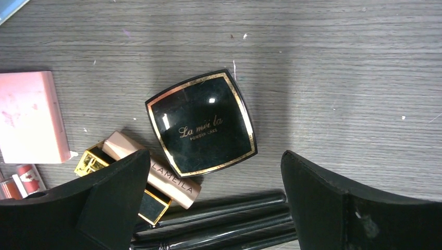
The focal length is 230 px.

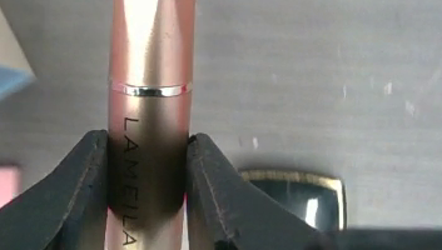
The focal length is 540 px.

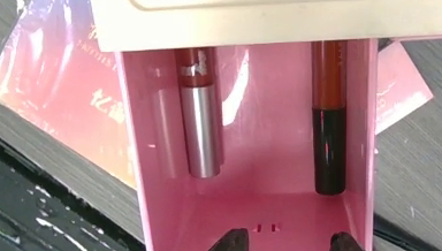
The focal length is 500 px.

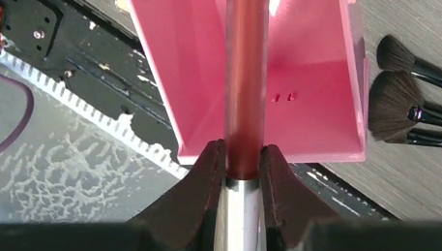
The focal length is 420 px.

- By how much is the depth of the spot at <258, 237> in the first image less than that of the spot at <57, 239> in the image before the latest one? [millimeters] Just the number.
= 256
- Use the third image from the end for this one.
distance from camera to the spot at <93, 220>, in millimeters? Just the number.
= 105
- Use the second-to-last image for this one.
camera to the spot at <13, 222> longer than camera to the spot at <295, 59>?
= yes
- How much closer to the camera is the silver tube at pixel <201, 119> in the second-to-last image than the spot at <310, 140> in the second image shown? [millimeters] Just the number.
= 133
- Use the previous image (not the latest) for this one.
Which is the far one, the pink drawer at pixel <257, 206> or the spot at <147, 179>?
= pink drawer at pixel <257, 206>
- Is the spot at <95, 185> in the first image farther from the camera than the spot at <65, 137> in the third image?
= no
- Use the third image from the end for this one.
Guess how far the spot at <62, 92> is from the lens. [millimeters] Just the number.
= 340
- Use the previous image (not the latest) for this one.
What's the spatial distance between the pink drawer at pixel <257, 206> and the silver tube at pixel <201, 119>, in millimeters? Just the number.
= 45
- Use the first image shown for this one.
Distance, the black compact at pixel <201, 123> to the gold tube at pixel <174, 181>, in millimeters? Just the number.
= 51
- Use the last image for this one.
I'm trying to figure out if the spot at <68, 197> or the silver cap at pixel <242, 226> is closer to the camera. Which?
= silver cap at pixel <242, 226>
